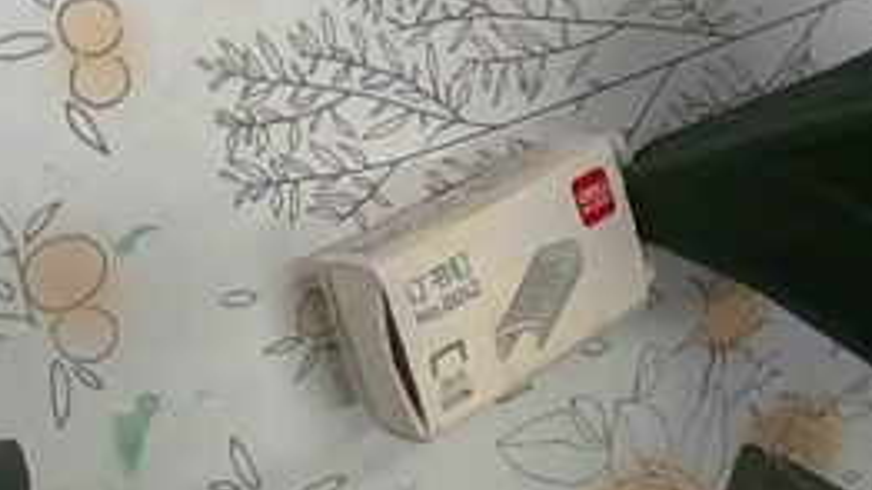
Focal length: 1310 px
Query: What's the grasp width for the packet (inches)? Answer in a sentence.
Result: The packet is roughly 1.3 inches across.
